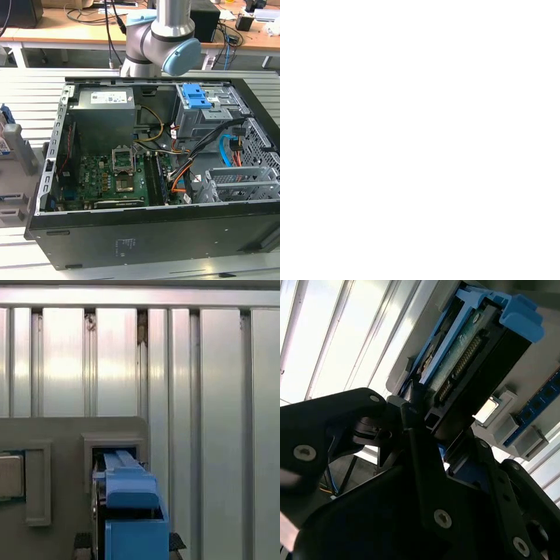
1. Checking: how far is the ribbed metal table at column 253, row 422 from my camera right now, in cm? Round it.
29 cm
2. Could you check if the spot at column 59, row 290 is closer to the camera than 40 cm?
yes
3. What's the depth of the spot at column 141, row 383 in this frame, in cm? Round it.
28 cm
